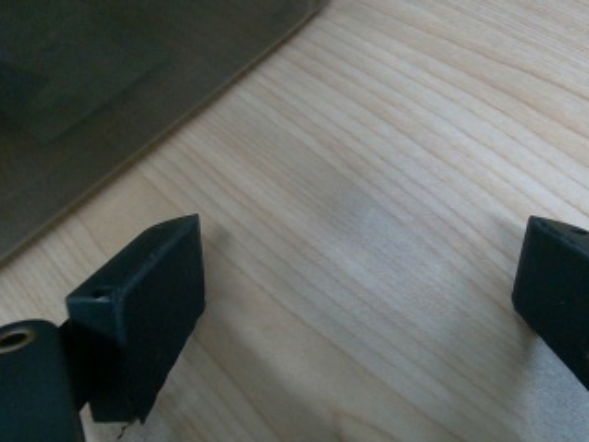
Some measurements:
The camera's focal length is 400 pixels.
### Camera distance of point (332,48)? I need it in inches.
5.7 inches

### Need depth of point (196,415) from the camera. I need it in inches.
3.6 inches

### How far off is point (118,221) from whoever took this picture? I need it in inches.
4.6 inches

### please estimate depth for point (512,94)
I need it in inches.
5.1 inches

### Need depth of point (468,339) from the camera. I need it in inches.
3.7 inches

